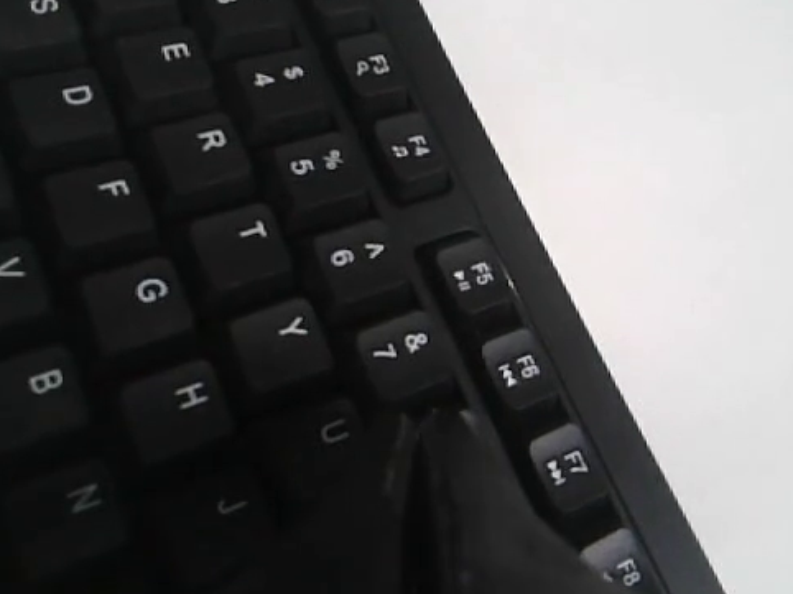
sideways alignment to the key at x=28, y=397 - left by 2 inches
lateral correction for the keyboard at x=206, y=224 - left
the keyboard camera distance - 5 inches
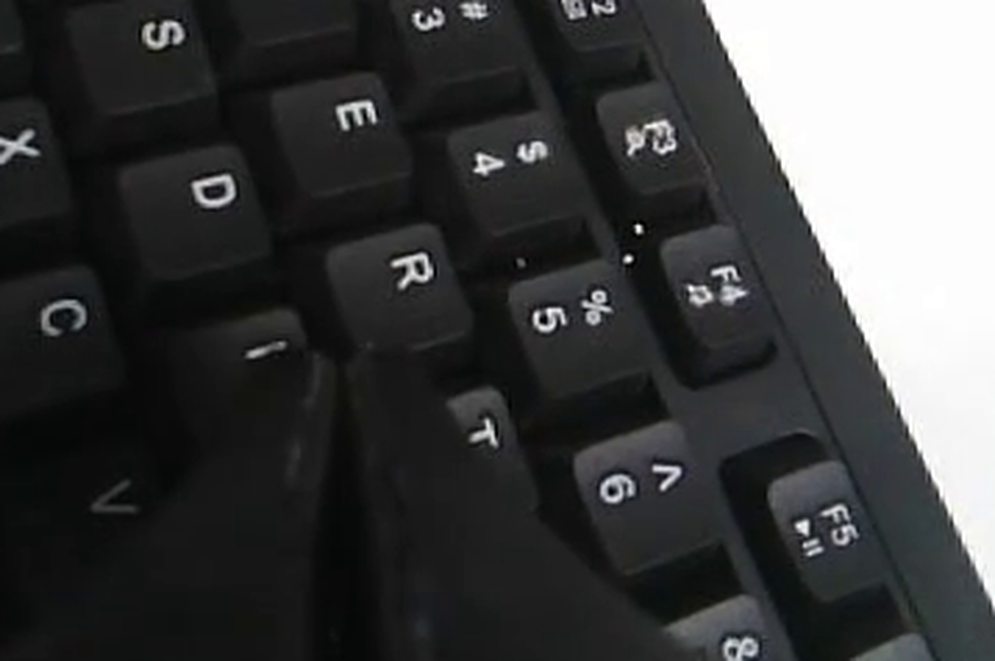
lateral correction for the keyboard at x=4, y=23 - left
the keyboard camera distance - 6 inches
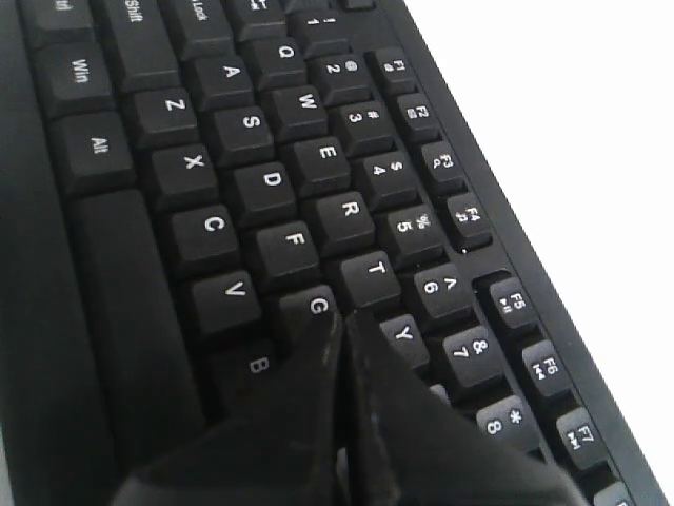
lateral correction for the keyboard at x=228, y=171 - left
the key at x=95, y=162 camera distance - 5 inches
